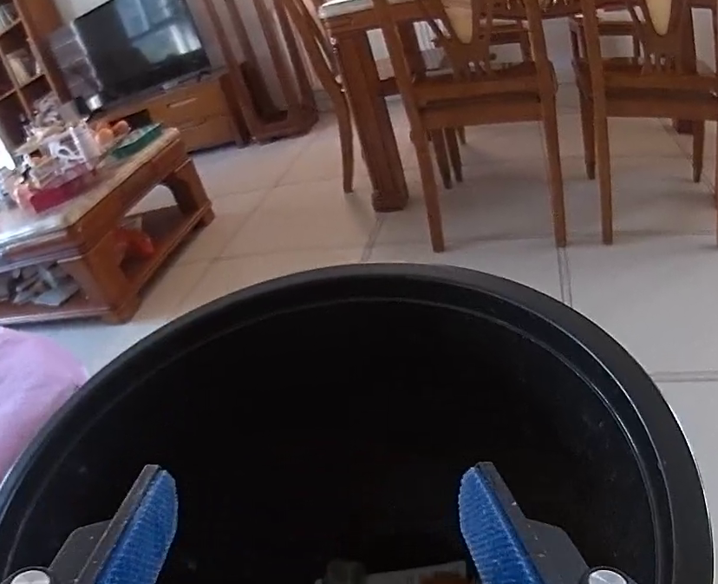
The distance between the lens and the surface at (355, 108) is 1.8m.
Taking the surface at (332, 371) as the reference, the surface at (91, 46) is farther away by 2.9m.
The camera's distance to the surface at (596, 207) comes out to 1.7m.
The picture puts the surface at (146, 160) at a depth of 1.9m.
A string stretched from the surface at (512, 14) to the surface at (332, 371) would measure 1.4m.
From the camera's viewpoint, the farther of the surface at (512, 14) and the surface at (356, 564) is the surface at (512, 14).
